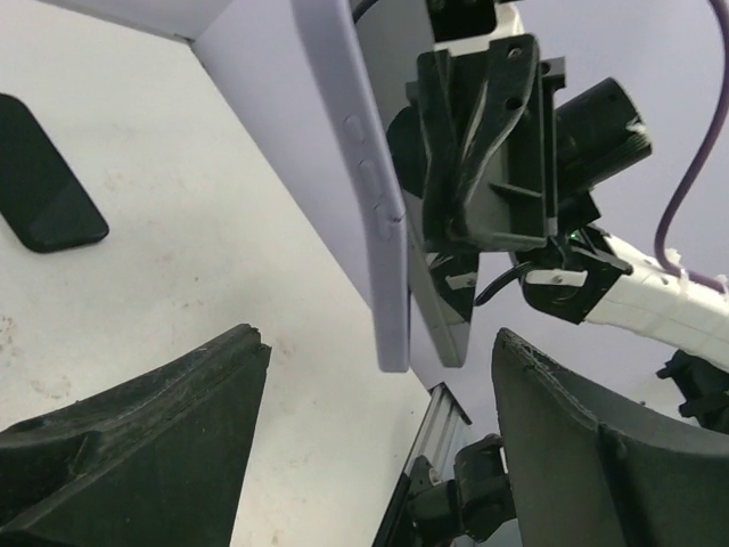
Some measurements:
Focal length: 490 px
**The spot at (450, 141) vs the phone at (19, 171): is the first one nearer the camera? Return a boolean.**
True

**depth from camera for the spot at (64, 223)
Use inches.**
16.7

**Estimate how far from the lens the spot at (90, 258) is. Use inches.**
17.3

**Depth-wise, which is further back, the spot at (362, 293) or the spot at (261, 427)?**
spot at (362, 293)

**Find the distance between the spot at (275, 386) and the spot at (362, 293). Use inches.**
13.1

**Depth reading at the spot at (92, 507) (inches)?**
2.7

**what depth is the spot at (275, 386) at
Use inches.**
21.1

